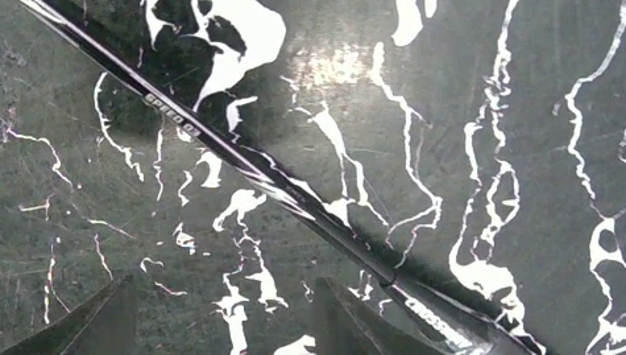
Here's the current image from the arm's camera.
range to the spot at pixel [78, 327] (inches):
3.8
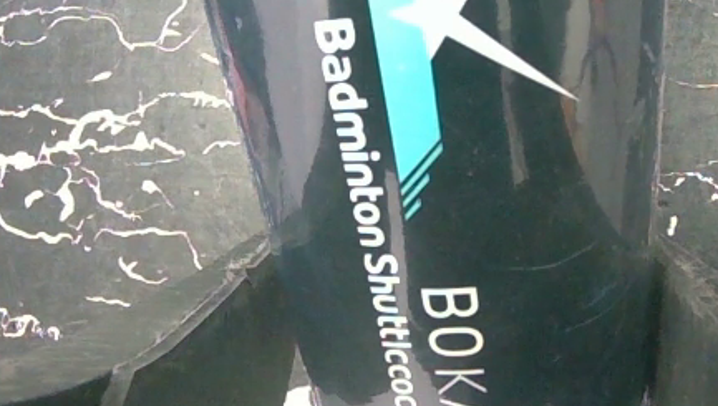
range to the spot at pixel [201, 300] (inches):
4.2
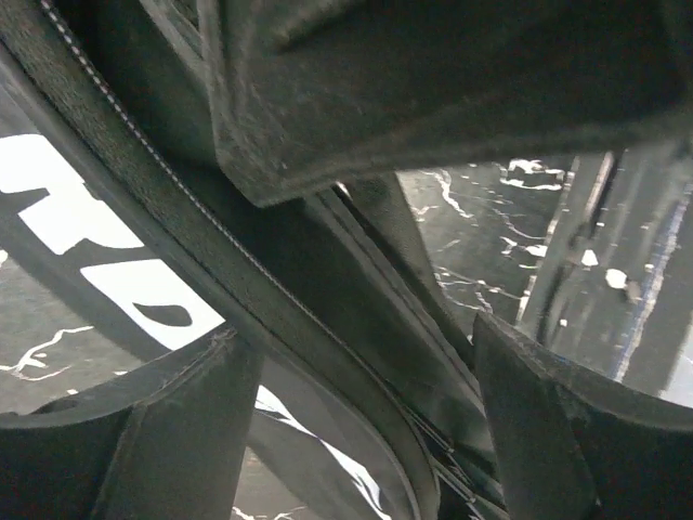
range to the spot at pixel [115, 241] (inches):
9.0
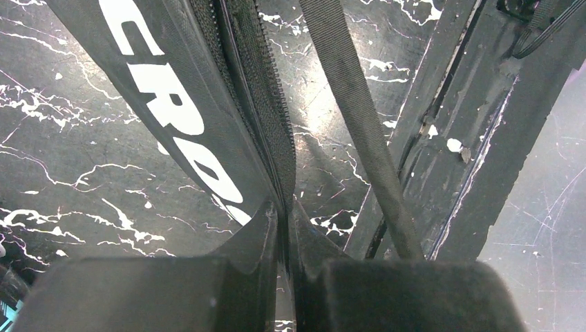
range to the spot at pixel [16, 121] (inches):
9.5
